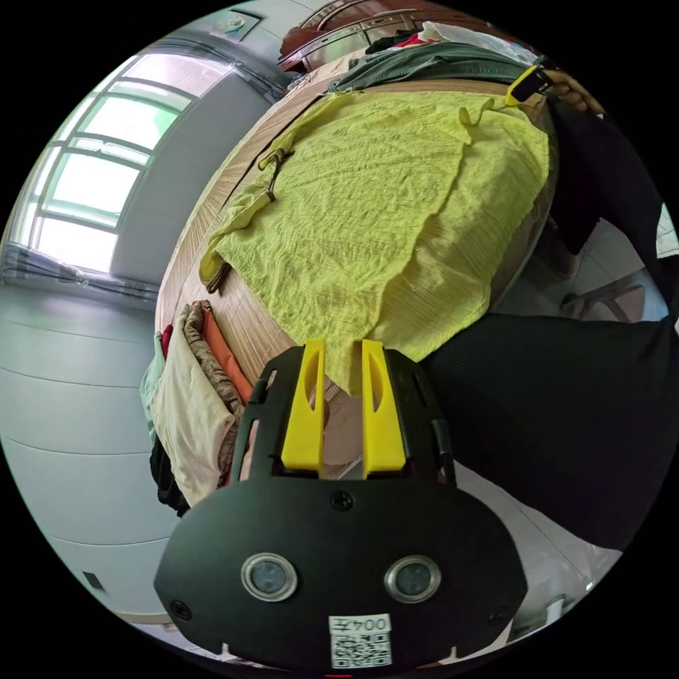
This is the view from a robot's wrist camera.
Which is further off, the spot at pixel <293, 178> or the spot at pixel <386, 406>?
the spot at pixel <293, 178>
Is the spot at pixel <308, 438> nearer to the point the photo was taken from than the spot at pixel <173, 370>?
yes
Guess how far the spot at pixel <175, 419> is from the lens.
around 9.8 inches
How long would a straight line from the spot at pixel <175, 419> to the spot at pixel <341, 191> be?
around 17.4 inches
